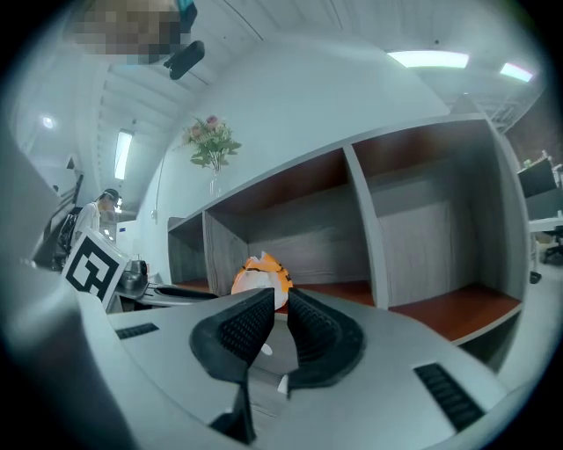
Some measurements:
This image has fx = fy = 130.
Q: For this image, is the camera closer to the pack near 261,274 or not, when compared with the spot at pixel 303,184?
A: Yep
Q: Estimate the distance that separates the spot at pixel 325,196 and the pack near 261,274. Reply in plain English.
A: The estimated distance from the pack near 261,274 to the spot at pixel 325,196 is 20.3 centimetres.
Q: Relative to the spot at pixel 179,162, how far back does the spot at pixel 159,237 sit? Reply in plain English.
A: The difference in camera distance, the spot at pixel 159,237 minus the spot at pixel 179,162, is 13.7 centimetres.
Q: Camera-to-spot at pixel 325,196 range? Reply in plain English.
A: Seen from the camera, the spot at pixel 325,196 lies at a depth of 27.6 centimetres.
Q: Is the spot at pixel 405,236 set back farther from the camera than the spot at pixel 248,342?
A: Yep
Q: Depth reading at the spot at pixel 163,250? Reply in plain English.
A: The camera is separated from the spot at pixel 163,250 by 86.6 centimetres.
